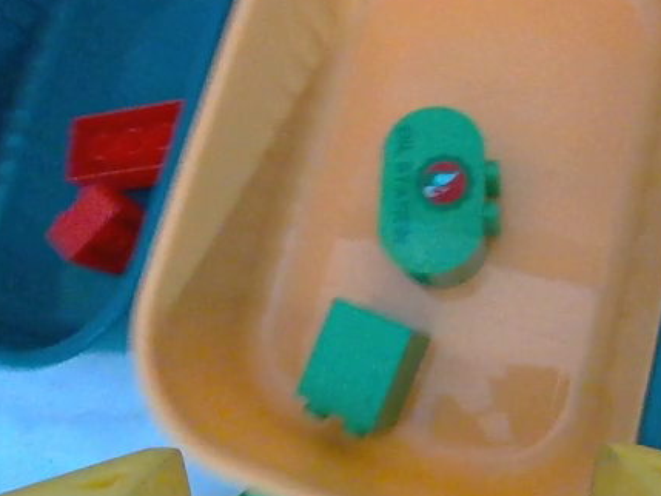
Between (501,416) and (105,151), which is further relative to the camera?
(105,151)

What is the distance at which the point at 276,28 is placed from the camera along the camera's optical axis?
241 mm

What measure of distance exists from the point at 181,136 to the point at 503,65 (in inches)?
5.37

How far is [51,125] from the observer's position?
12.94 inches

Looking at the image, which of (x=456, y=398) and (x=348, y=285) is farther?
(x=348, y=285)

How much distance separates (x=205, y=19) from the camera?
0.314 m

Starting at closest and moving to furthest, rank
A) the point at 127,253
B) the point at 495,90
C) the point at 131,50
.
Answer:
the point at 495,90 < the point at 127,253 < the point at 131,50

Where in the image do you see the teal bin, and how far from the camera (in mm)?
(0,63), 325 mm

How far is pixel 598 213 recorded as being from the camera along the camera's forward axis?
0.226 m

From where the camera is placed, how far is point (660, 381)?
0.147 metres

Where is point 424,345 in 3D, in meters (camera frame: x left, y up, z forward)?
(-0.036, -0.037, 0.229)

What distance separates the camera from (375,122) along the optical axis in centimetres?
26.6

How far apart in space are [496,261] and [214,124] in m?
0.119

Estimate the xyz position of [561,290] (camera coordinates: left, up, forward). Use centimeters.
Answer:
(-8.8, -1.6, 22.4)

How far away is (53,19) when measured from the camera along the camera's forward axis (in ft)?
1.124

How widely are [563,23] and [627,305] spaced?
0.413ft

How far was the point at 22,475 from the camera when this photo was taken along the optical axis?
0.286m

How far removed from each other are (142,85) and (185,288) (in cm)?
14.4

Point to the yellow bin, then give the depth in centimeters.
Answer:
[224, 187], 23.1 centimeters
